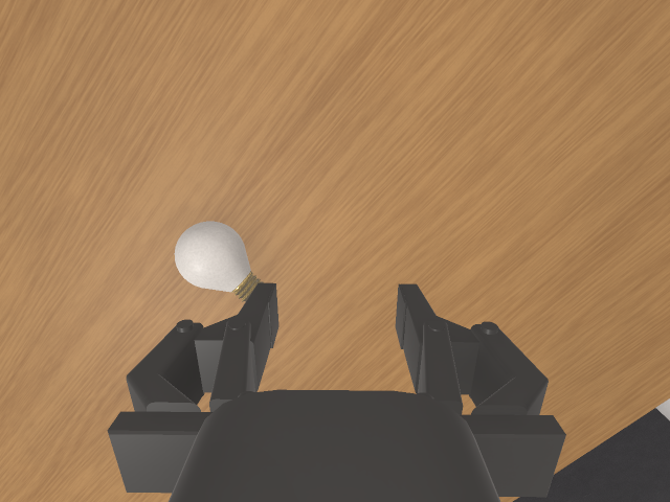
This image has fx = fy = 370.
distance camera to the bulb located at <215, 259>:
5.3in
point <131, 256> depth:
6.4in
farther one between point <557, 357> and point <644, 215>:
point <557, 357>
point <585, 234> depth (from camera):
6.0in
point <46, 342> minus point <449, 131> depth:
1.5in
point-to-point distance point <46, 342>–the bulb located at <215, 259>:
4.5in
point <265, 165> distance to camera:
5.8in
